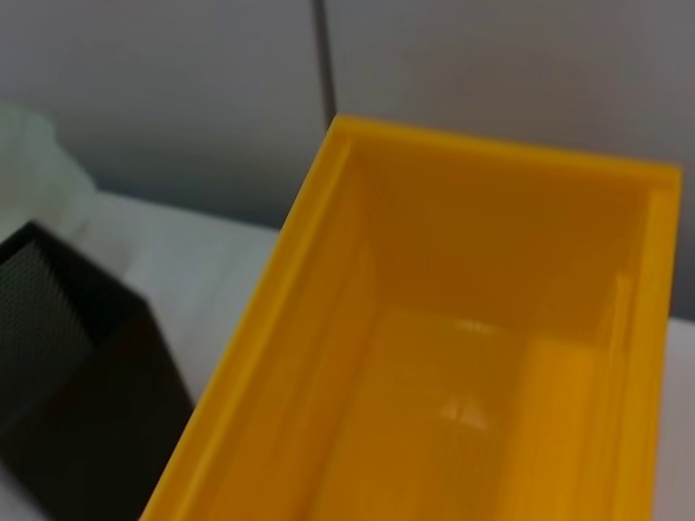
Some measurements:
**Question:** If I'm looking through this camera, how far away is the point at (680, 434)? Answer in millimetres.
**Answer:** 374 millimetres

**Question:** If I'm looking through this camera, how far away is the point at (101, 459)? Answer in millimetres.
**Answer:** 325 millimetres

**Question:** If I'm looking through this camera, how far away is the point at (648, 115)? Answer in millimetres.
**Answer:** 376 millimetres

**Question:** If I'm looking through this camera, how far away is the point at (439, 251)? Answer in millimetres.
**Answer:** 385 millimetres

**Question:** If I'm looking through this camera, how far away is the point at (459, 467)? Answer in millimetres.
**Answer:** 371 millimetres

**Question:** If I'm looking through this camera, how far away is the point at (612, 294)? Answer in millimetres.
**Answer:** 365 millimetres

